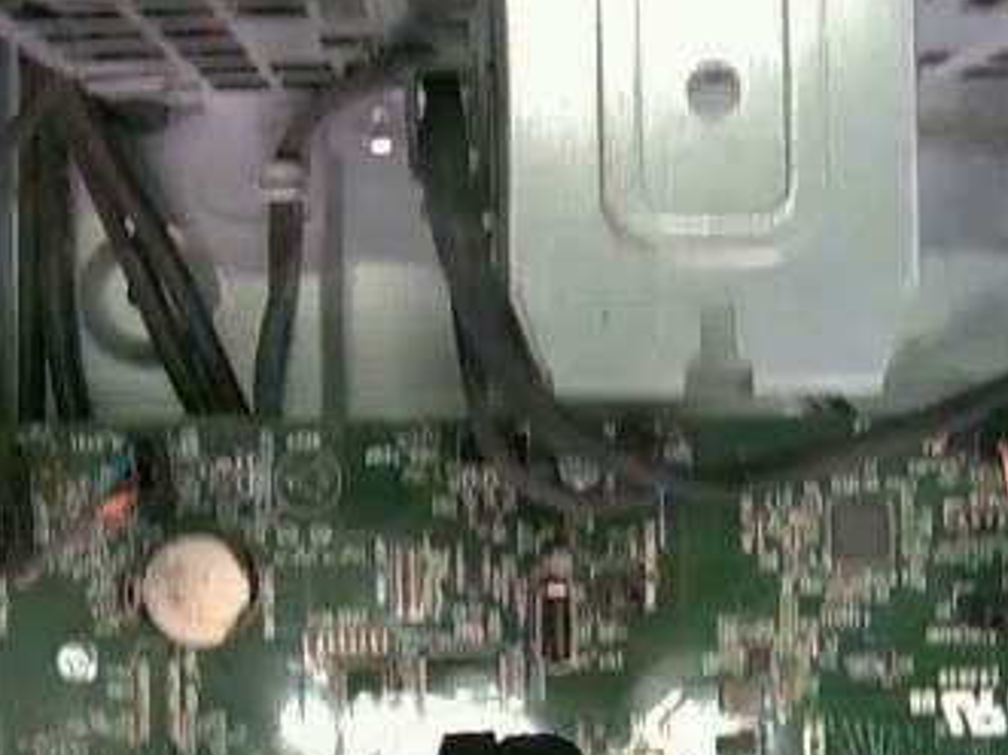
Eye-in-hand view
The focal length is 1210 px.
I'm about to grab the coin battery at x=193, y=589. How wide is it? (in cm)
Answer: 2.1 centimeters
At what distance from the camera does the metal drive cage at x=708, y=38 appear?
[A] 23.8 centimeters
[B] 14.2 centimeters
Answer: B
